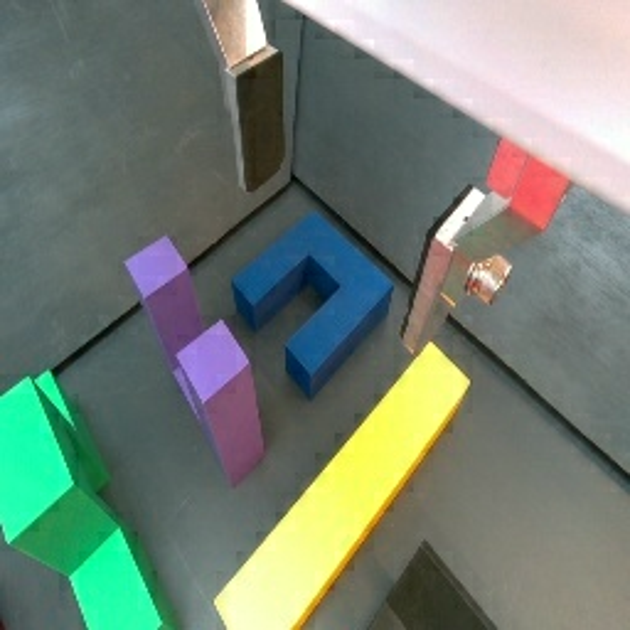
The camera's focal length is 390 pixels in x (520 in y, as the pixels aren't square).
1. From the camera, how far is the blue U-shaped block @ (308, 296)? Reply in plain English.
The scene depth at the blue U-shaped block @ (308, 296) is 36.2 cm.
2. What is the depth separation between pixel (38, 552) and pixel (321, 313), the farther of the two? Reply in plain English.
Relative to the camera, pixel (321, 313) is deeper than pixel (38, 552) by 13.1 cm.
3. How far into the scene is pixel (267, 281), counting from the camera? Reply in plain English.
The distance from the camera to pixel (267, 281) is 33.2 cm.
4. Could you estimate how far pixel (52, 367) is from the camera? Reply in plain English.
Along the camera's viewing axis, pixel (52, 367) is 31.5 cm out.
5. Tell me the distance from the viewpoint to pixel (301, 409). Reply in plain English.
Pixel (301, 409) sits 30.8 cm from the camera.
6. Would pixel (264, 407) be more than 10 cm from the camera in this shot? (yes/no)
Yes
